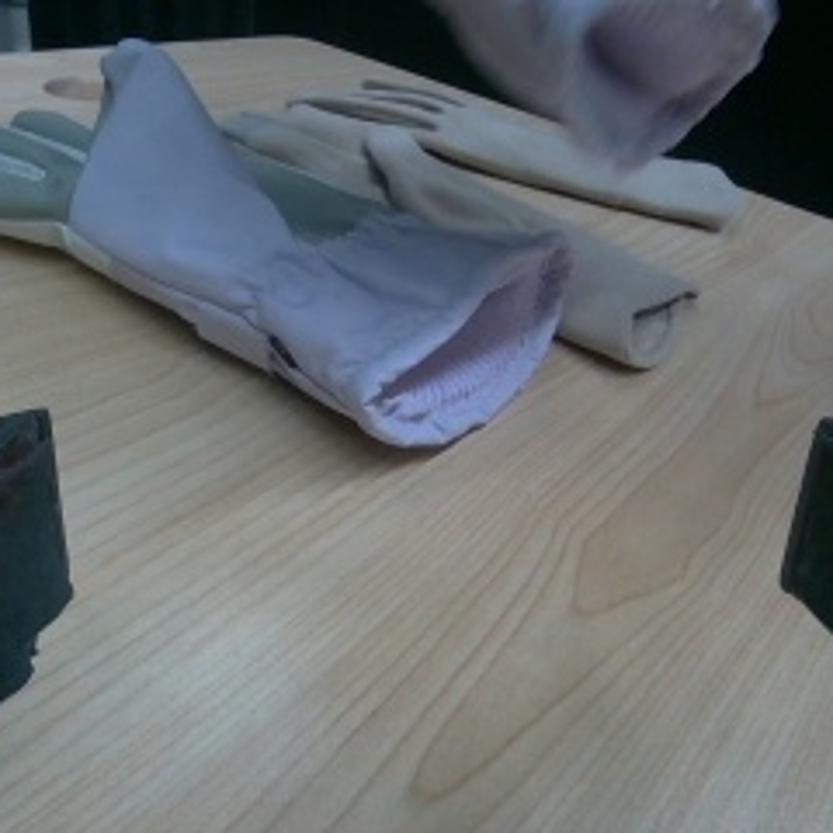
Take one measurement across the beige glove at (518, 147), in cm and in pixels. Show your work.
True size ≈ 23.5 cm
Edge pixels: (317, 93), (739, 207)
Size in the image = sqrt((739 - 317)^2 + (207 - 93)^2) = 437 px
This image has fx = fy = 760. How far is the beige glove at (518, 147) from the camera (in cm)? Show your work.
Distance = focal length * true size / size in the image = 760 * 23.5 / 437 = 40.9 cm
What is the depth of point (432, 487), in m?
0.20
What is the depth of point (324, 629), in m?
0.15
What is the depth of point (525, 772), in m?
0.14
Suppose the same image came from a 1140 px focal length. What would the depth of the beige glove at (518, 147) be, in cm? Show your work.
Distance = focal length * true size / size in the image = 1140 * 23.5 / 437 = 61.3 cm
